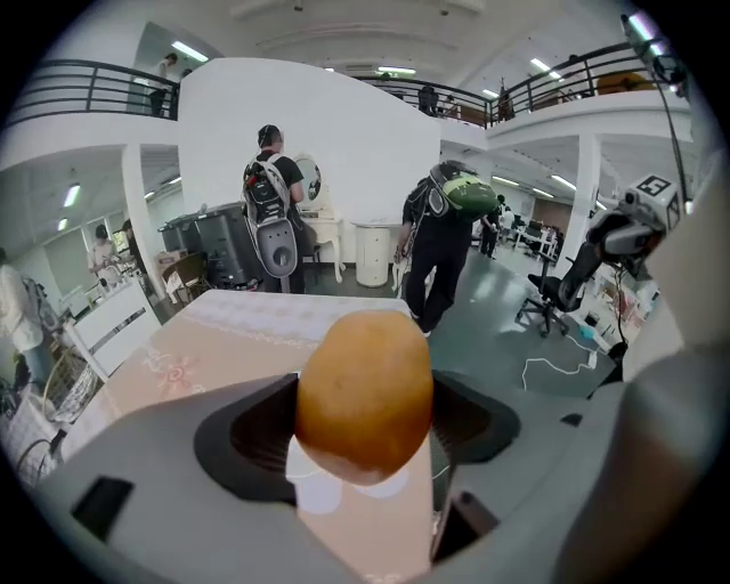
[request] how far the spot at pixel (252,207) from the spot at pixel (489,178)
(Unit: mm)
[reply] 6126 mm.
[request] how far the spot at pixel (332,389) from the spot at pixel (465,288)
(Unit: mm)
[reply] 2449 mm.
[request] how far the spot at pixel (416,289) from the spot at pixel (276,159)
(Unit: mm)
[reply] 1415 mm.
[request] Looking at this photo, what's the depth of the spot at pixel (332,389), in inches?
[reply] 2.4 in.
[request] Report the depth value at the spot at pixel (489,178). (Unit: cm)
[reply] 400.2 cm.
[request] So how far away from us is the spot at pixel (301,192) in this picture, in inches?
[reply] 47.9 in.
